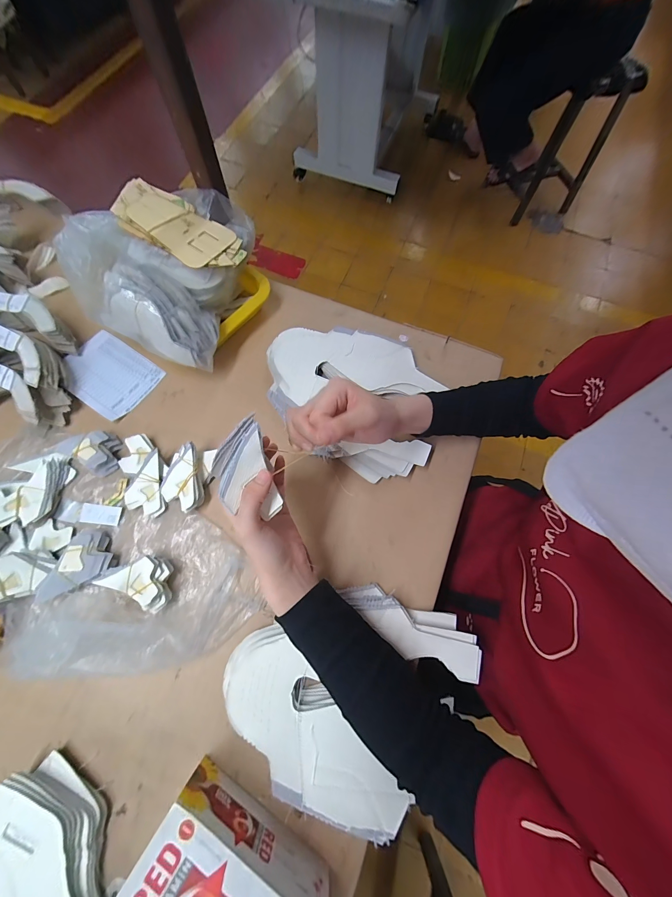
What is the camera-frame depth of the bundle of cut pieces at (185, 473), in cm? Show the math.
Edges: (208, 450), (189, 512)
Real span across the view ≈ 8.5 cm
Span in pixels = √((208 - 189)² + (512 - 450)²) = 65 px
Focal length ≈ 310 px
Distance = focal length × real span / span in pixels = 310 × 8.5 / 65 = 40.5 cm
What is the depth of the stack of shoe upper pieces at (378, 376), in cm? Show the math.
Edges: (268, 389), (445, 389)
Real span across the view ≈ 25.5 cm
Span in pixels = 445 - 268 = 177 px
Distance = focal length × real span / span in pixels = 310 × 25.5 / 177 = 44.7 cm
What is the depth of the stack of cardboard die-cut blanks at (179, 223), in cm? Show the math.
Edges: (120, 192), (238, 265)
Real span across the view ≈ 19.1 cm
Span in pixels = √((238 - 120)² + (265 - 192)²) = 139 px
Distance = focal length × real span / span in pixels = 310 × 19.1 / 139 = 42.6 cm
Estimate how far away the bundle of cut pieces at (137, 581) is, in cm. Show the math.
Edges: (92, 583), (173, 568)
Real span across the view ≈ 9.7 cm
Span in pixels = √((173 - 92)² + (583 - 568)²) = 82 px
Distance = focal length × real span / span in pixels = 310 × 9.7 / 82 = 36.7 cm
